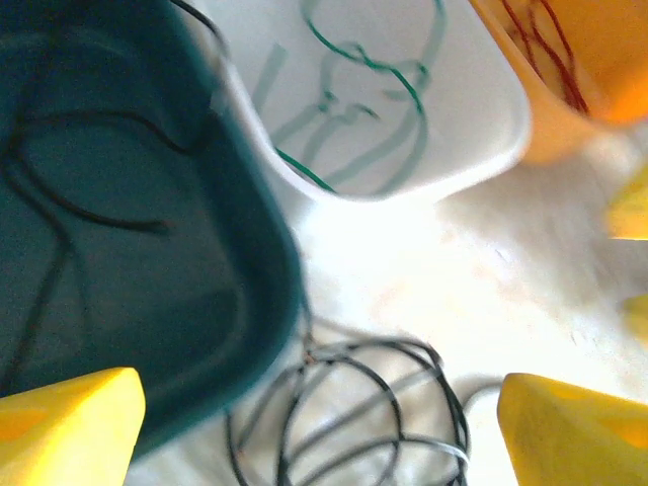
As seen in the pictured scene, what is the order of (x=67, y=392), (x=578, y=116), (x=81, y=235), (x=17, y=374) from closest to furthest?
(x=67, y=392) < (x=17, y=374) < (x=81, y=235) < (x=578, y=116)

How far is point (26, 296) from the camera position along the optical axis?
0.19 m

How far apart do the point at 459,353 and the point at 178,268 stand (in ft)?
0.55

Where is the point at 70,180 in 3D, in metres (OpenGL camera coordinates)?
(-0.131, 0.035, -0.209)

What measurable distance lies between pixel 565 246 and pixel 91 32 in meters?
0.34

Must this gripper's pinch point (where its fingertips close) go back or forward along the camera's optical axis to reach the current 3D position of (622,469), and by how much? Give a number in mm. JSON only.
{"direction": "back", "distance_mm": 35}

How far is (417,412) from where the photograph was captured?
0.713 feet

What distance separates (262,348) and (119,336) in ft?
0.26

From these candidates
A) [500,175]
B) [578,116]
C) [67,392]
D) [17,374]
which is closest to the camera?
[67,392]

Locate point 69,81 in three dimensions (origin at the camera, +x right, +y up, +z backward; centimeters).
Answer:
(-14.2, 9.5, -22.6)

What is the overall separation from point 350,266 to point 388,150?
87 mm

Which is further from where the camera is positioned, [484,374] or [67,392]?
[484,374]

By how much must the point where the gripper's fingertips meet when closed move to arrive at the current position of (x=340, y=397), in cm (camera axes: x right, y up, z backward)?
(1.2, -4.5, -11.6)

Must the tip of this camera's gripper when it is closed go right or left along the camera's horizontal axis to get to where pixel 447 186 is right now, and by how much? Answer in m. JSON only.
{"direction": "right", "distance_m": 0.062}

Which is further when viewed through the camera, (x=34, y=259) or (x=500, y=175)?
(x=500, y=175)

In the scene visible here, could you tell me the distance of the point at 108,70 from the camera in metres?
0.23

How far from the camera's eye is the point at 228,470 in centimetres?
18.6

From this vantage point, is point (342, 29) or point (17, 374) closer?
point (17, 374)

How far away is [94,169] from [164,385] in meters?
0.12

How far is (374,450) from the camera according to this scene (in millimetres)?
205

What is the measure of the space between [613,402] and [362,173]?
0.20 meters

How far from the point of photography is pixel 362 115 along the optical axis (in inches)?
10.65

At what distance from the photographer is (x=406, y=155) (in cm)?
26.9

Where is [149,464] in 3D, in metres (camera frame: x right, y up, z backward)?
(-0.076, -0.099, -0.179)

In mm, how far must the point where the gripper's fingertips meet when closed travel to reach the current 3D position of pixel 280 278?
81

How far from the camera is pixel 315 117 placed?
260 mm

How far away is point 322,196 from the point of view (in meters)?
0.17
